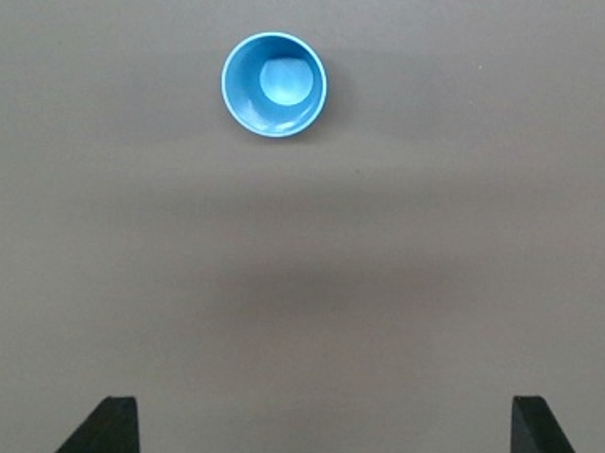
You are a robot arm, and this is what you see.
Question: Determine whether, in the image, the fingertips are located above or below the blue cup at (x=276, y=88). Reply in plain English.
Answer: In the image, the fingertips are below the blue cup at (x=276, y=88).

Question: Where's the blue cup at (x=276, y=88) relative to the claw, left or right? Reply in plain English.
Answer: The blue cup at (x=276, y=88) is positioned to the gripper's left.

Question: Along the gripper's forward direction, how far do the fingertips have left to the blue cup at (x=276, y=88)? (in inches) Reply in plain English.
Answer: Along the tool axis, the blue cup at (x=276, y=88) sits beyond the tool tip by 16.8 inches.

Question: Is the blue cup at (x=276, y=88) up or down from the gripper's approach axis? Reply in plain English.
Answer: For pointing at the blue cup at (x=276, y=88), the required vertical shift in gripper coordinates is up.

